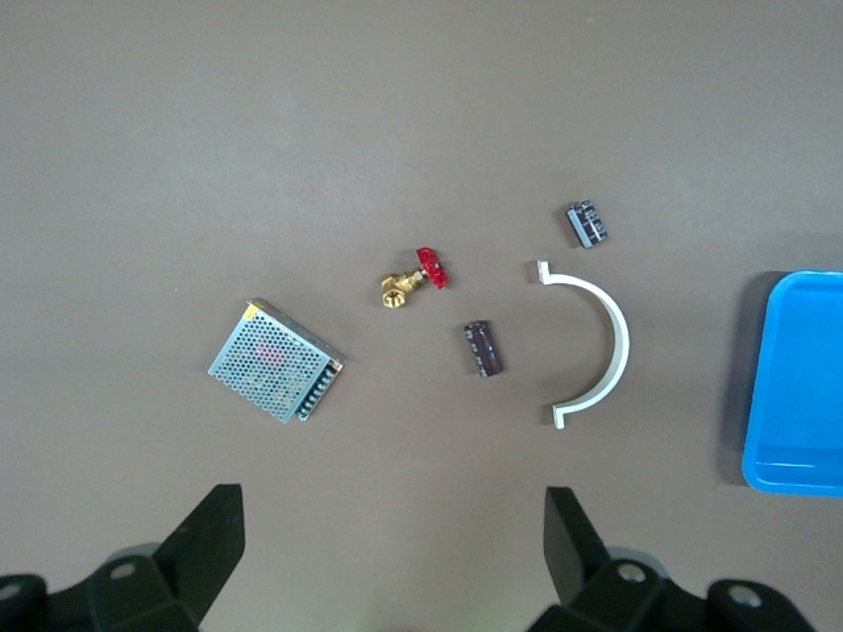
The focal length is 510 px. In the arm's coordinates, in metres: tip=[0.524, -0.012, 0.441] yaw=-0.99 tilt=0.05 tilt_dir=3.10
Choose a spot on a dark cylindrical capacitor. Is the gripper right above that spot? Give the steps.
Dark cylindrical capacitor: at (478, 335)
Going straight down, the gripper lands at: (427, 326)
Offset right in the image ≈ 0.059 m
Offset up in the image ≈ -0.008 m
Image right, in the arm's axes = (cos(yaw), sin(yaw)) = (cos(-0.99), sin(-0.99)) = (0.549, -0.836)
Image up, in the arm's axes = (-sin(yaw), cos(yaw)) = (0.836, 0.549)
Move = offset right × image right + offset up × image up = 0.059 × (0.549, -0.836) + (-0.008) × (0.836, 0.549) = (0.026, -0.054) m
Goal = tip + move = (0.524, -0.012) + (0.026, -0.054) = (0.550, -0.066) m
Distance to move = √(0.026² + (-0.054)²) = 0.060 m
Lined up (within 0.02 m)? 0.060 ≥ 0.02, so no
